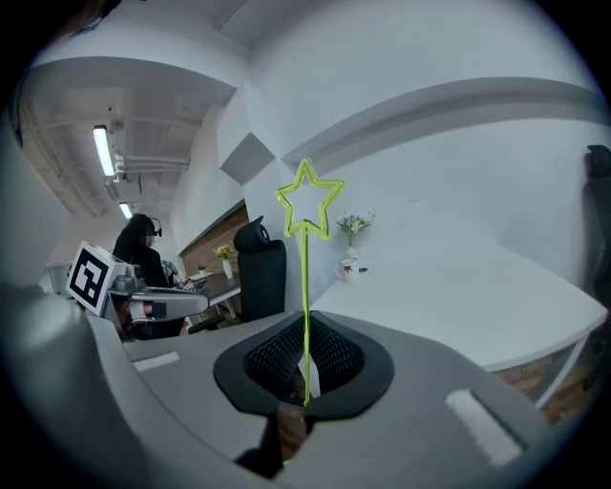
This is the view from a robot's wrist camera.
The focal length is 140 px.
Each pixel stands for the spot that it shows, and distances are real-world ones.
**Question:** What's the distance between pixel (347, 201) and pixel (340, 243)?
**Answer:** 0.245m

**Question:** Is it the case that pixel (234, 125) is closer to the camera than pixel (189, 270)? Write 1 for yes and 0 for no.
**Answer:** 1

**Question:** So is pixel (340, 243) further from the camera than 0.4m, would you say? Write 1 for yes and 0 for no.
**Answer:** 1

**Question:** Pixel (433, 277) and pixel (347, 201): how much farther off is the second one?
**Answer:** 0.364m

**Question:** what's the real distance pixel (433, 277) to pixel (384, 289)
**Answer:** 0.191m

**Question:** Verify: pixel (384, 289) has smaller depth from the camera than pixel (195, 282). Write 1 for yes and 0 for no.
**Answer:** 1

